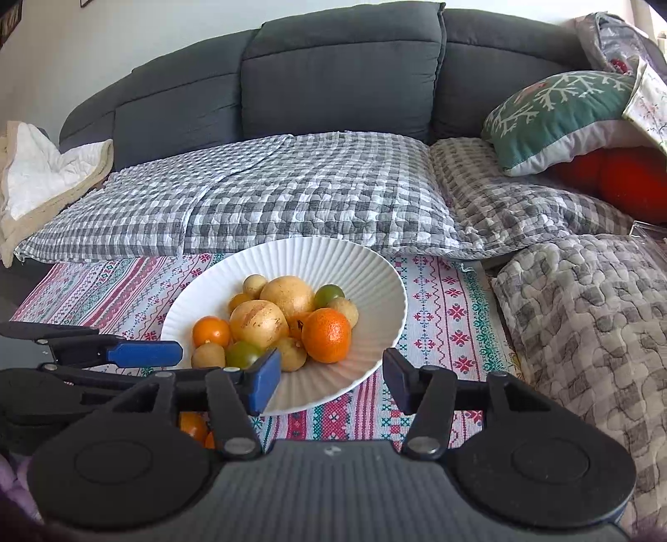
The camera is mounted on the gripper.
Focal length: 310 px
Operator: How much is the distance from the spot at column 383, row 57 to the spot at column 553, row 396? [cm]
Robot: 80.2 cm
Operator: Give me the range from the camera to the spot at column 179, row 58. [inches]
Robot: 33.0 in
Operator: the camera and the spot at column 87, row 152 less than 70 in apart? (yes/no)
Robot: yes
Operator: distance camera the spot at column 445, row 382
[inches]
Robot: 3.3 in
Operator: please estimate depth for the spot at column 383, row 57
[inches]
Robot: 25.8 in
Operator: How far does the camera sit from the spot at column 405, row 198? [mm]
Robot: 378 mm
